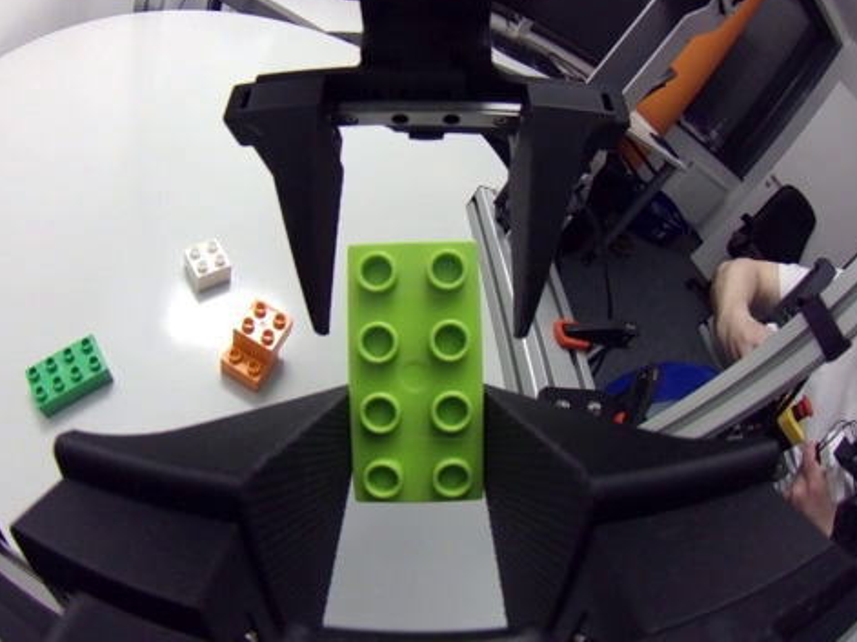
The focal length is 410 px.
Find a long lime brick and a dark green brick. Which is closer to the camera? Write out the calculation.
Long lime brick: pixel (415, 373), depth: about 9.5 cm
Dark green brick: pixel (68, 373), depth: about 19.7 cm
Comparison: 9.5 < 19.7
Answer: long lime brick
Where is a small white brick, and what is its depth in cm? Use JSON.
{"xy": [208, 262], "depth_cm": 30.0}
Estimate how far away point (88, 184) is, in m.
0.309
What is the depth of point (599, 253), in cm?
201.2
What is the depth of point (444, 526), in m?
0.263
